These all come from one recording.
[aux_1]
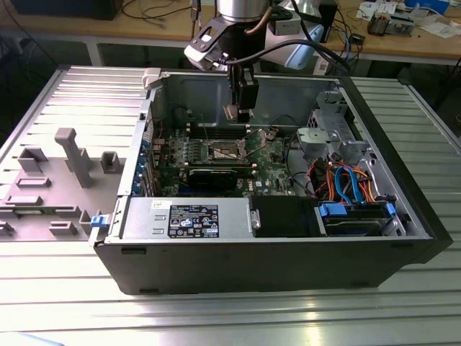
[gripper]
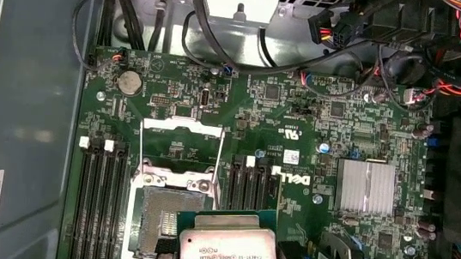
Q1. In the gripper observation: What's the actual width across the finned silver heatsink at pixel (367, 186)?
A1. 46 mm

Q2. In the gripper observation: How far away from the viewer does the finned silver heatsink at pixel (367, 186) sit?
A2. 277 mm

